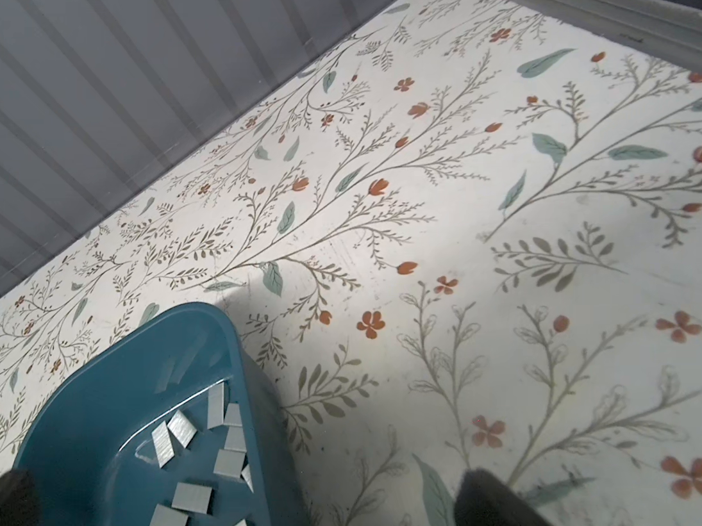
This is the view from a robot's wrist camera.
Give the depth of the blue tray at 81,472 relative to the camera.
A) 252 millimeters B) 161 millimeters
A) 252 millimeters
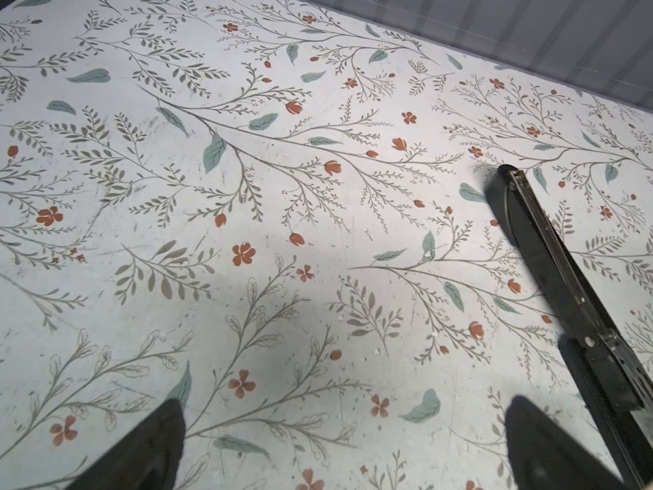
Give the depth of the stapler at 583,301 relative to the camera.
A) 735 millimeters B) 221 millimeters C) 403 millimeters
B) 221 millimeters
